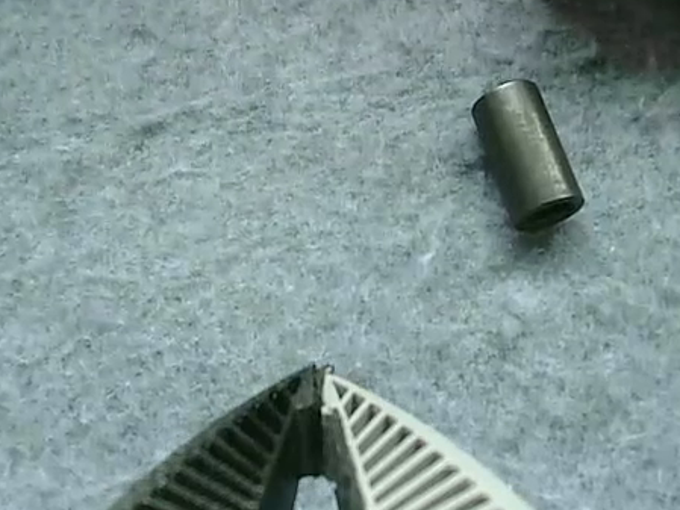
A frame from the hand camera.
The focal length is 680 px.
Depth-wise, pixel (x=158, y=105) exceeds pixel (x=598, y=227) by 1.3 in.
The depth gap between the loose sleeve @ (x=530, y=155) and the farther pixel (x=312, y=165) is 1.0 in.
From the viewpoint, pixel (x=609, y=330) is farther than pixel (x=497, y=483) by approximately 2.6 in.
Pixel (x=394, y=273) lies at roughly 6.9 in from the camera.
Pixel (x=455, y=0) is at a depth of 7.8 in.
